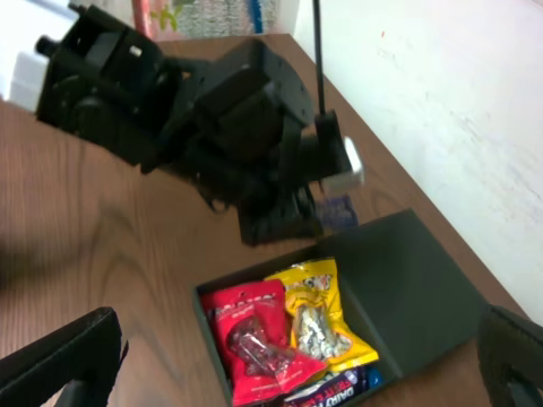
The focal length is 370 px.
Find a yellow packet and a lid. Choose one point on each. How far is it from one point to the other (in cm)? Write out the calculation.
Yellow packet: at (322, 337), depth ≈ 45.3 cm
Lid: at (421, 301), depth ≈ 48.7 cm
Difference in the image plane ≈ 13.8 cm
Depth difference = 48.7 - 45.3 = 3.4 cm
Distance = sqrt(difference in the image plane^2 + depth difference^2) = sqrt(13.8^2 + 3.4^2) = 14.2 cm
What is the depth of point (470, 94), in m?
0.64
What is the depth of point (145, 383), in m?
0.44
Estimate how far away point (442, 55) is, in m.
0.68
